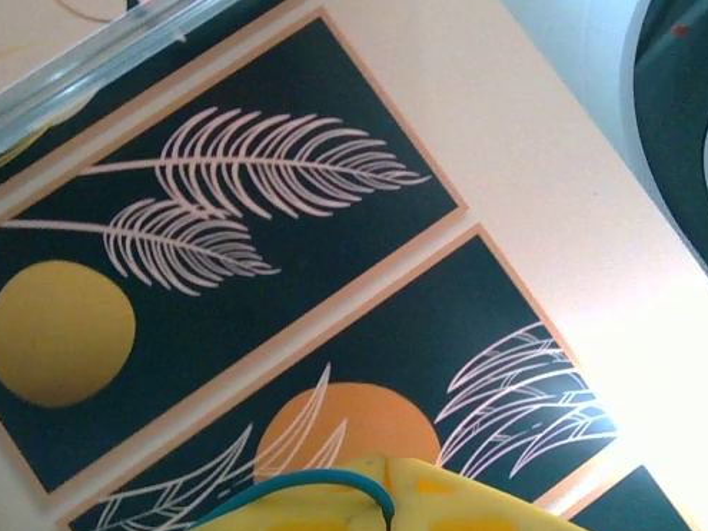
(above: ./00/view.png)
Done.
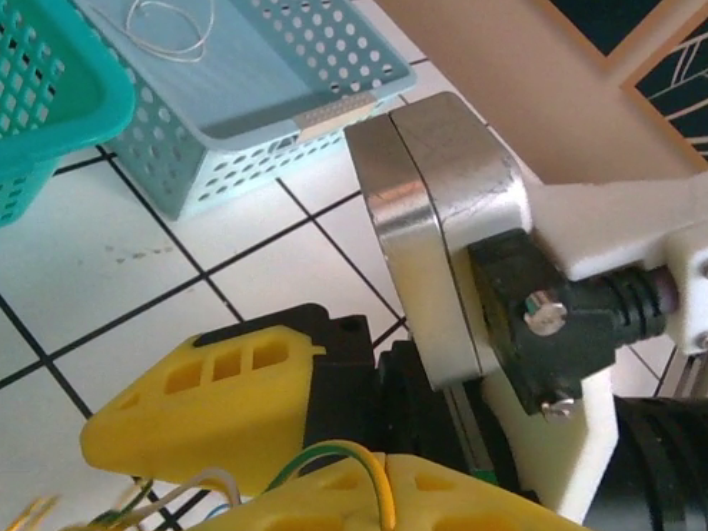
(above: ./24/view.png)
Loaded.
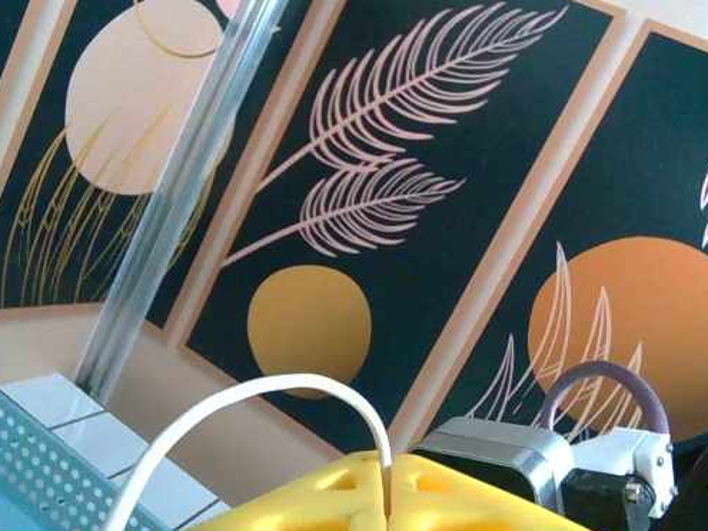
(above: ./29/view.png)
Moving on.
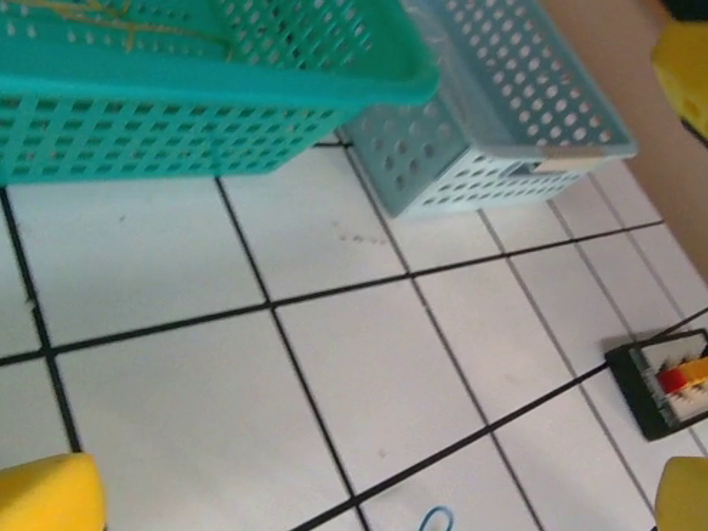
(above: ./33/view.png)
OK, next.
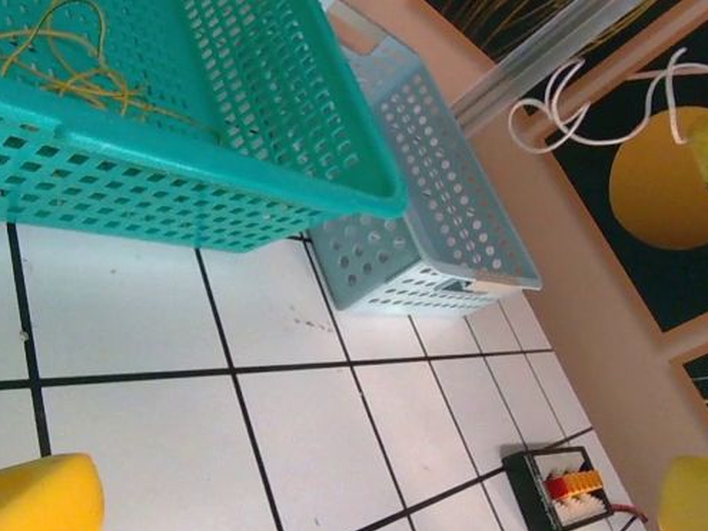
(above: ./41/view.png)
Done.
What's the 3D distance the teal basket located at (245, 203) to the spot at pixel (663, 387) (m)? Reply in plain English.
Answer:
Straight-line distance, the teal basket located at (245, 203) to the spot at pixel (663, 387): 0.605 m.
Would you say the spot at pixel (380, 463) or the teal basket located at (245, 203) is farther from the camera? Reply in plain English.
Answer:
Given the spot at pixel (380, 463) and the teal basket located at (245, 203), the farther one from the lens is the spot at pixel (380, 463).
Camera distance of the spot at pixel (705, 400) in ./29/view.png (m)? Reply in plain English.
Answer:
In camera coordinates, the spot at pixel (705, 400) in ./29/view.png has a depth of 0.587 m.
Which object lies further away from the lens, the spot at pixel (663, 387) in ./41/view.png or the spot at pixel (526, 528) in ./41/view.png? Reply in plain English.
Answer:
Out of the spot at pixel (663, 387) in ./41/view.png and the spot at pixel (526, 528) in ./41/view.png, the one further from the camera is the spot at pixel (663, 387) in ./41/view.png.
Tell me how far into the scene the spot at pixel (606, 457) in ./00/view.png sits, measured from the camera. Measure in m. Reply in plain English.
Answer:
The distance between the lens and the spot at pixel (606, 457) in ./00/view.png is 0.677 m.
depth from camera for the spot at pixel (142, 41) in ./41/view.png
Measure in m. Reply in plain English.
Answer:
Seen from the camera, the spot at pixel (142, 41) in ./41/view.png lies at a depth of 0.397 m.
